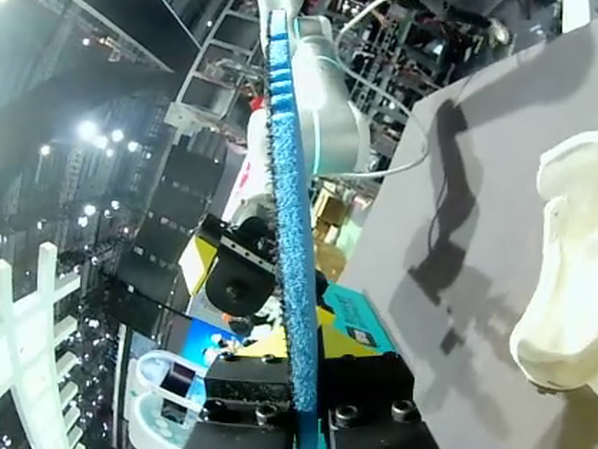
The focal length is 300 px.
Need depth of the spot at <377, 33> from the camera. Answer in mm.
2237 mm
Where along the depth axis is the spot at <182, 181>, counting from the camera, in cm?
637.2 cm
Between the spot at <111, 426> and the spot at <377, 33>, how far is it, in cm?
998.1 cm
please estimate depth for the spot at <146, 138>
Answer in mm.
5944 mm
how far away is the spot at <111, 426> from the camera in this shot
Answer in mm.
5725 mm
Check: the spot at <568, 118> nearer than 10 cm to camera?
nope
